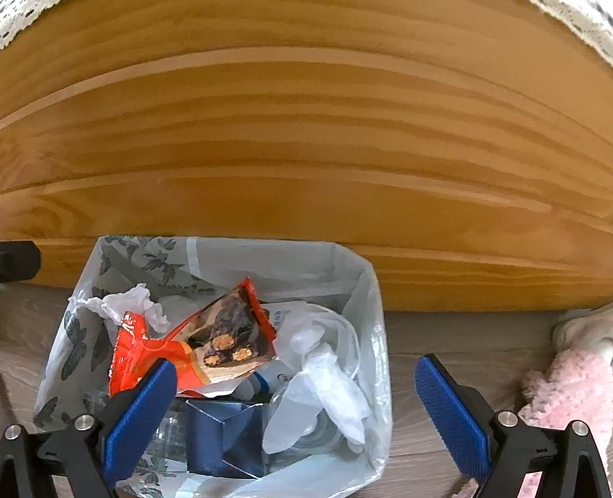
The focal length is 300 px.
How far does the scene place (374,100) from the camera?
143mm

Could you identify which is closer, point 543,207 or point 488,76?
point 488,76

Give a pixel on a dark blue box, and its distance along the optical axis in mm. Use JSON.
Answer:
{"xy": [222, 437], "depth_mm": 175}

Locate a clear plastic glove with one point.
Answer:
(323,388)

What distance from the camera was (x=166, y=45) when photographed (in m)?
0.114

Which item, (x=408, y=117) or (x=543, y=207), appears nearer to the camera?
(x=408, y=117)

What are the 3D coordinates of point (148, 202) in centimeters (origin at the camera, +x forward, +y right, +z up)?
(20.4, -12.1, 3.8)

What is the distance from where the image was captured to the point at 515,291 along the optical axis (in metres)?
0.301

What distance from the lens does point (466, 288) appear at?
0.296m

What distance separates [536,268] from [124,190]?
405 mm

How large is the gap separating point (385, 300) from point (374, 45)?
0.868 feet

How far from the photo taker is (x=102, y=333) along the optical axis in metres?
0.221

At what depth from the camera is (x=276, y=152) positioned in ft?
0.568

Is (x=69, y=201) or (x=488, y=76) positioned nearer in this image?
(x=488, y=76)

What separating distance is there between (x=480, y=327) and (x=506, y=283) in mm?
145

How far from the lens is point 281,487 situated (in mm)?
146

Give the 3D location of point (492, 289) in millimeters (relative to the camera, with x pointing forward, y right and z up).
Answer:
(298, 219, -43)

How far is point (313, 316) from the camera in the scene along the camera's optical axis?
21.9 cm

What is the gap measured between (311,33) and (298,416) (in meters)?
0.225
